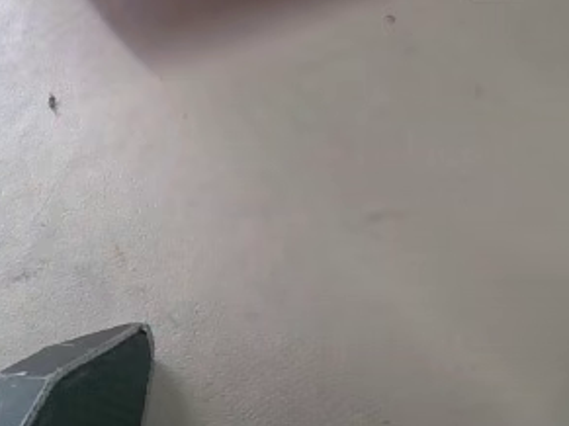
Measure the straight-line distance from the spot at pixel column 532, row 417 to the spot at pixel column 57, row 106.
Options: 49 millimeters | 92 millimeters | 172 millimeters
92 millimeters
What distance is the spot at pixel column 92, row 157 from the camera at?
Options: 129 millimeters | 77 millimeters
129 millimeters
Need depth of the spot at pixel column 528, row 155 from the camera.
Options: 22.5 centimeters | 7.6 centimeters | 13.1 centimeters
13.1 centimeters
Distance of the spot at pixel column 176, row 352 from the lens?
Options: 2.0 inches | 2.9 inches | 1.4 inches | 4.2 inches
4.2 inches
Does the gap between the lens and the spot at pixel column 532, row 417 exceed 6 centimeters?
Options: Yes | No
Yes
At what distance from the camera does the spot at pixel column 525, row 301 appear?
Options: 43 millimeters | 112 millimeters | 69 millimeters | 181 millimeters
112 millimeters
